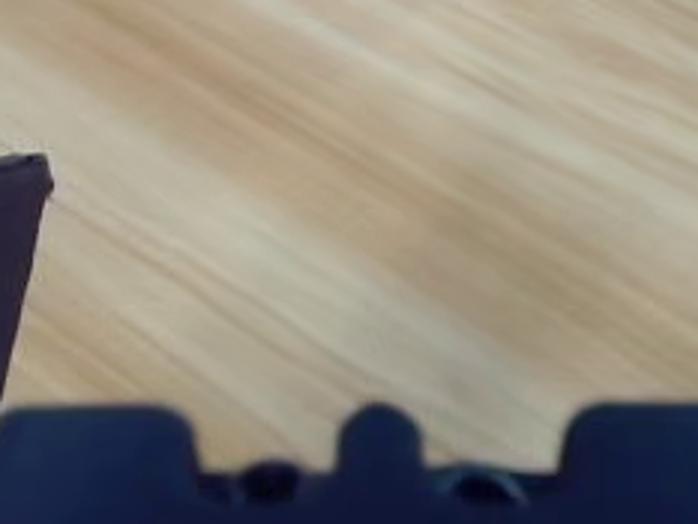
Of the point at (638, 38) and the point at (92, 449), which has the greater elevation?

The point at (92, 449).

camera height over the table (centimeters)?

35.1 centimetres.

